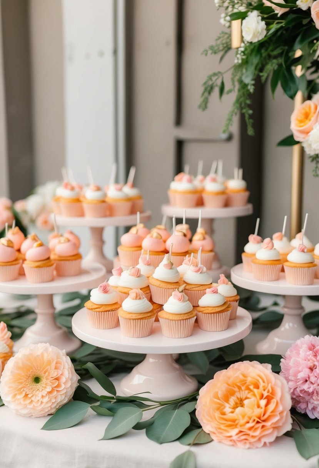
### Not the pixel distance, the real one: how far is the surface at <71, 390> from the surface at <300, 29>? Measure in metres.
0.79

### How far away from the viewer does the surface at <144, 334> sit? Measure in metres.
1.39

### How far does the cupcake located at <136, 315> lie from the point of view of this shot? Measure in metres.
1.37

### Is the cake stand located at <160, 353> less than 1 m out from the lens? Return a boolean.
false

